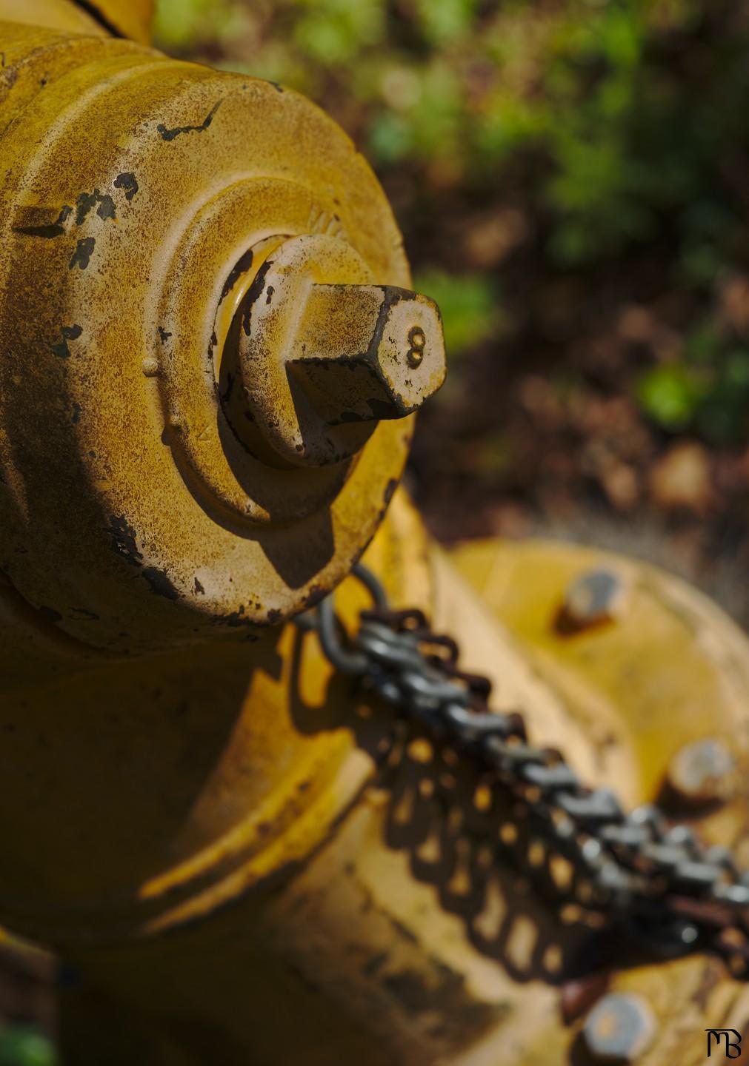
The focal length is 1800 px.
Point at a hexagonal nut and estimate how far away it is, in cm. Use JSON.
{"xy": [702, 773], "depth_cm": 64.2}
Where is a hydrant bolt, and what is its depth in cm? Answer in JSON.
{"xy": [333, 352], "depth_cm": 43.2}
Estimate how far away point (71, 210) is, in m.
0.41
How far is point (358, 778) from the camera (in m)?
0.53
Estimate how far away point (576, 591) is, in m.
0.72
